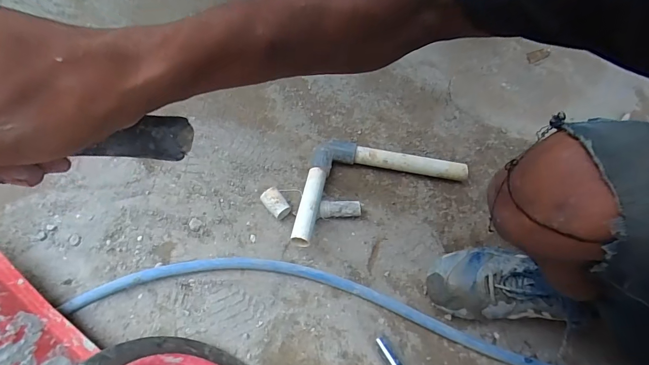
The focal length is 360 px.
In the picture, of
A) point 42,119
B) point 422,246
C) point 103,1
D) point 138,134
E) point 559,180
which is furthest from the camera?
point 103,1

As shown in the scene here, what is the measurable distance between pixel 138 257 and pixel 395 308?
0.44m

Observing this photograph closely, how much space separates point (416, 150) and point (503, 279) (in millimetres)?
275

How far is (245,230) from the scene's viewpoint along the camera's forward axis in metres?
0.63

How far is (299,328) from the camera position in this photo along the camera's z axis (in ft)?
1.88

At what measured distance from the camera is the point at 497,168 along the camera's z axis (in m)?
0.67

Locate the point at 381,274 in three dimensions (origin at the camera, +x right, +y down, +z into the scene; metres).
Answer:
(0.096, 0.153, 0.605)

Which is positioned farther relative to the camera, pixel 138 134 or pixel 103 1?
pixel 103 1

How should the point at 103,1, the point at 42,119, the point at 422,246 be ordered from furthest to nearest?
1. the point at 103,1
2. the point at 422,246
3. the point at 42,119

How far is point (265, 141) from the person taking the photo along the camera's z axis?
70.3cm

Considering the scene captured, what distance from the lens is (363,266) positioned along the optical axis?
60.9 centimetres

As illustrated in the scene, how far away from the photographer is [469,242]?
2.034 ft

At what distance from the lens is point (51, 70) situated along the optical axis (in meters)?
0.14

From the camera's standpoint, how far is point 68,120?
0.15m

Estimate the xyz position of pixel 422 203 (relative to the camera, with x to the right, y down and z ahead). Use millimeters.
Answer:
(176, 37, 654)

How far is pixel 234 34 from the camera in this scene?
0.19 meters

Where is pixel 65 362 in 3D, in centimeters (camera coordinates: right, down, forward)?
(-33.4, 23.3, 46.6)

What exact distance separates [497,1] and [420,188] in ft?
1.44

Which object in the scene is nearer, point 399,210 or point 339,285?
point 339,285

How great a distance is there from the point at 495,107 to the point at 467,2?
20.84 inches

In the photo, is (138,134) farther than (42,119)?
Yes

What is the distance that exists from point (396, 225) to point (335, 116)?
0.25 metres

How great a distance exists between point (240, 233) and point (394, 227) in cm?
26.7
